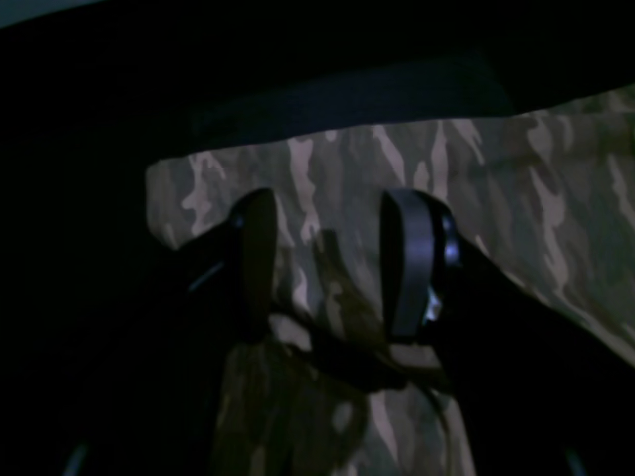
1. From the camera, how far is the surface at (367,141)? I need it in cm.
25.9
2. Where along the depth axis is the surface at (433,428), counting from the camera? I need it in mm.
191
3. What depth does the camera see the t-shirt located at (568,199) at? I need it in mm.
223
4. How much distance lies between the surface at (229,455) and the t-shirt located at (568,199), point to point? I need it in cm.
25.9
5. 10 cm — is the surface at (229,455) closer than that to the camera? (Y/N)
N
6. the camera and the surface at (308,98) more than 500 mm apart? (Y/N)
N
